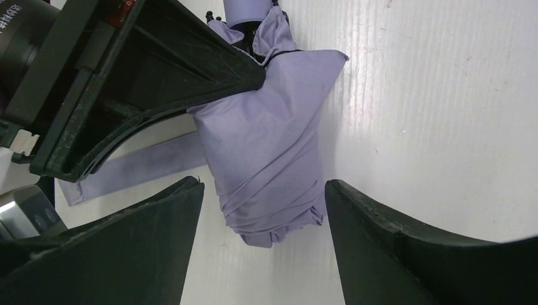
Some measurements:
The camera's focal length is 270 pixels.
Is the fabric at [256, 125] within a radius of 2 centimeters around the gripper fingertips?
nope

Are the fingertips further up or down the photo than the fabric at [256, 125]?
down

